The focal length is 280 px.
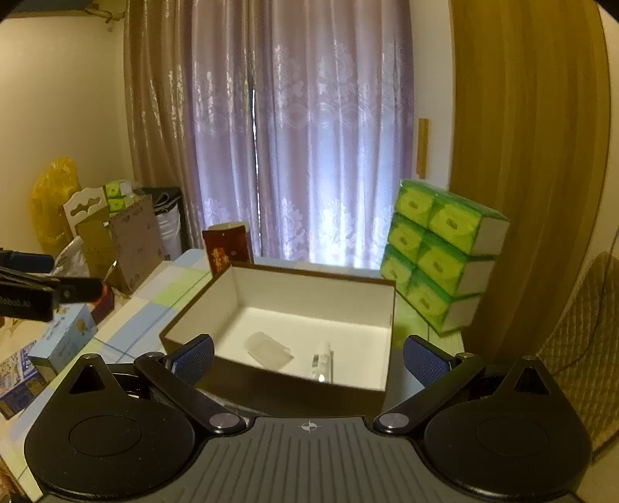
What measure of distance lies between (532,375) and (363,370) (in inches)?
17.20

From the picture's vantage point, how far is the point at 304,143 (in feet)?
4.77

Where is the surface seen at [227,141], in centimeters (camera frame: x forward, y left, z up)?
(149.6, 46.3, 71.5)

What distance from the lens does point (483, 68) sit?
44.5 centimetres

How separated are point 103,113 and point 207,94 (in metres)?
0.84

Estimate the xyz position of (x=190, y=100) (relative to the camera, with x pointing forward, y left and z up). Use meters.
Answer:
(1.403, 0.703, 0.985)

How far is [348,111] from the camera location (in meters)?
1.29

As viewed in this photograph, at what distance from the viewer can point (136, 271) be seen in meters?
1.28

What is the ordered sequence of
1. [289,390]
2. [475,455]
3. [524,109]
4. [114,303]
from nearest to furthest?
[475,455]
[289,390]
[524,109]
[114,303]

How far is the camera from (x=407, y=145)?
1.28m

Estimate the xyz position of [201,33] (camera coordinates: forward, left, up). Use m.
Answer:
(1.171, 0.618, 1.342)

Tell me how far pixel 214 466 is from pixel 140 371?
0.05 meters

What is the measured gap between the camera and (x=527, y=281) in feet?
2.17

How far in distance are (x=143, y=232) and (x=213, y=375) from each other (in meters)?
1.24

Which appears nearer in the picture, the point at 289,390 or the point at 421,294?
the point at 289,390

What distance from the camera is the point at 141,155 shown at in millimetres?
1687

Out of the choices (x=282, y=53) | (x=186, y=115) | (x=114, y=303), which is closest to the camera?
(x=114, y=303)

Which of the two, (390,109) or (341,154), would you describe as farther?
(341,154)

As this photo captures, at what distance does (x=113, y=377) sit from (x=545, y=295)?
0.98 metres

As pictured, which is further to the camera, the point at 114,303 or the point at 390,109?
the point at 390,109

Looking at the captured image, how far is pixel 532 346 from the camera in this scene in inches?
29.56

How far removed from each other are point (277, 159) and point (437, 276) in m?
1.23

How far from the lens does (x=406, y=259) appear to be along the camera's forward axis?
62.5 cm
